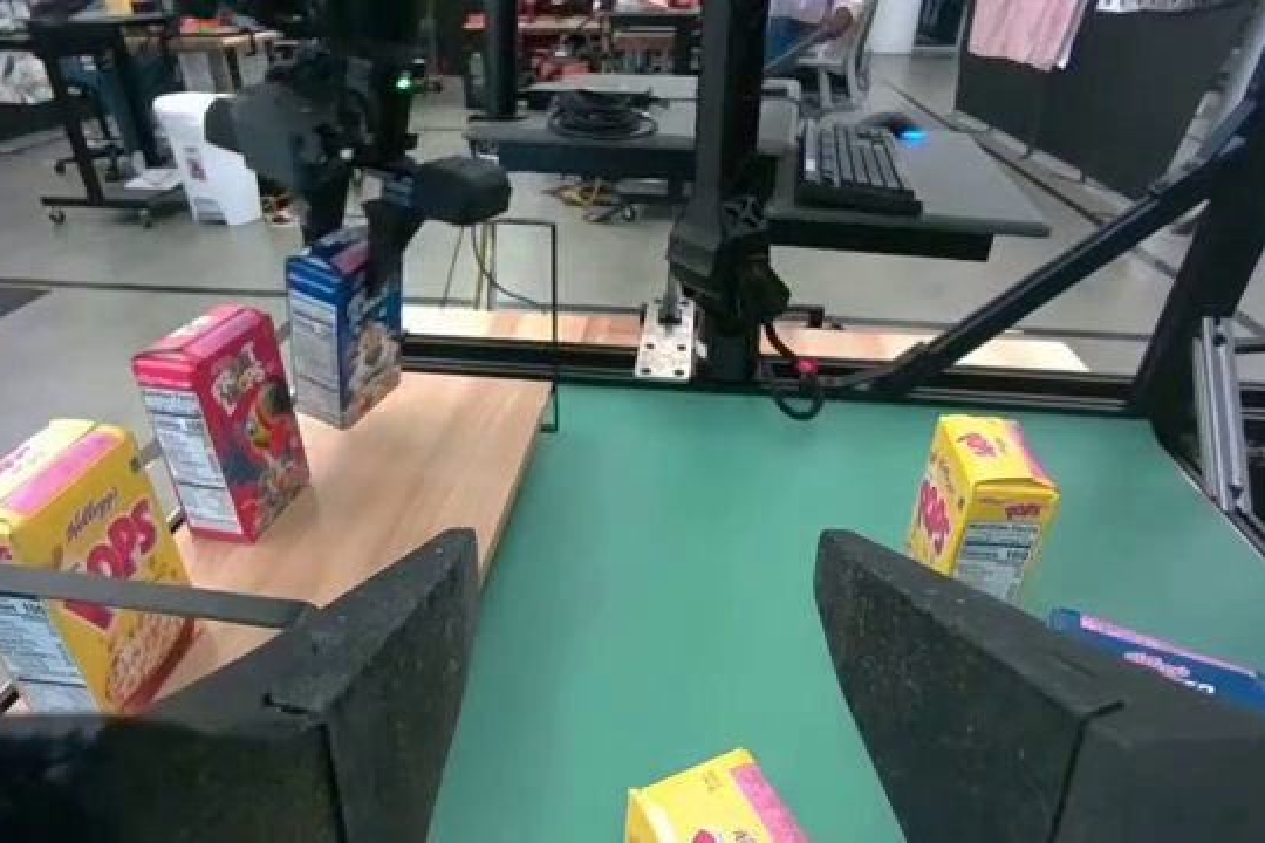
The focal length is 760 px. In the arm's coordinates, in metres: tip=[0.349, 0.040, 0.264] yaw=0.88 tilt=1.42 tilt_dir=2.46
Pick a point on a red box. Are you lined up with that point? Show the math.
Red box: at (212, 378)
Going straight down, the gripper lands: below the picture
Gap right in the picture ≈ -0.212 m
Gap up in the picture ≈ 0.283 m
Picture right, in the arm's axes = (cos(yaw), sin(yaw)) = (cos(0.88), sin(0.88)) = (0.637, 0.771)
Picture up, in the arm's axes = (-sin(yaw), cos(yaw)) = (-0.771, 0.637)
Move = gap right × picture right + gap up × picture up = -0.212 × (0.637, 0.771) + 0.283 × (-0.771, 0.637) = (-0.353, 0.017) m
Target = tip + move = (0.349, 0.040) + (-0.353, 0.017) = (-0.004, 0.057) m
Distance to move = √((-0.353)² + 0.017²) = 0.353 m
Lined up (within 0.02 m)? 0.353 ≥ 0.02, so no
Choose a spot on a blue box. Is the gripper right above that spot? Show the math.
Blue box: at (347, 314)
Going straight down, the gripper lands: below the picture
Gap right in the picture ≈ -0.159 m
Gap up in the picture ≈ 0.363 m
Picture right, in the arm's axes = (cos(yaw), sin(yaw)) = (cos(0.88), sin(0.88)) = (0.637, 0.771)
Picture up, in the arm's axes = (-sin(yaw), cos(yaw)) = (-0.771, 0.637)
Move = gap right × picture right + gap up × picture up = -0.159 × (0.637, 0.771) + 0.363 × (-0.771, 0.637) = (-0.381, 0.109) m
Target = tip + move = (0.349, 0.040) + (-0.381, 0.109) = (-0.032, 0.149) m
Distance to move = √((-0.381)² + 0.109²) = 0.396 m
Lined up (within 0.02 m)? 0.396 ≥ 0.02, so no
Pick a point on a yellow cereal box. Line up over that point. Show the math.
Yellow cereal box: at (987, 492)
Going straight down, the gripper lands: below the picture
Gap right in the picture ≈ 0.191 m
Gap up in the picture ≈ 0.230 m
Picture right, in the arm's axes = (cos(yaw), sin(yaw)) = (cos(0.88), sin(0.88)) = (0.637, 0.771)
Picture up, in the arm's axes = (-sin(yaw), cos(yaw)) = (-0.771, 0.637)
Move = gap right × picture right + gap up × picture up = 0.191 × (0.637, 0.771) + 0.230 × (-0.771, 0.637) = (-0.056, 0.294) m
Target = tip + move = (0.349, 0.040) + (-0.056, 0.294) = (0.293, 0.334) m
Distance to move = √((-0.056)² + 0.294²) = 0.299 m
Lined up before moving (within 0.02 m)? 0.299 ≥ 0.02, so no
